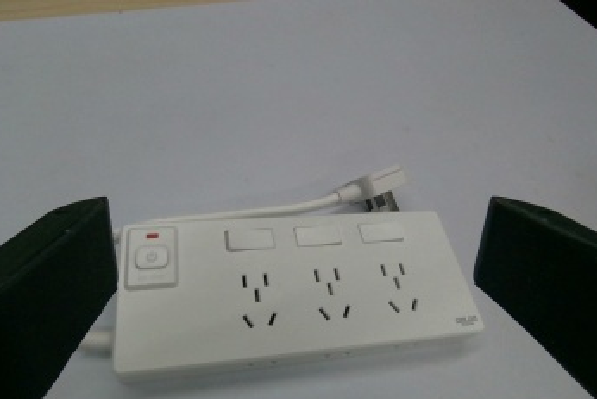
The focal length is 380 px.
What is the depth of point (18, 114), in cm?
29.2
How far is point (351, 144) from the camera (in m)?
0.329
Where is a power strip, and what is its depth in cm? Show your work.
Location: (251, 292)
Edge pixels: (118, 304), (457, 267)
Size in the image = √((457 - 118)² + (304 - 267)²) = 341 px
Physical size ≈ 21.0 cm
Distance = focal length · physical size / size in the image = 380 · 21.0 / 341 = 23.4 cm
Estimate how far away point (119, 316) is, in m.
0.198
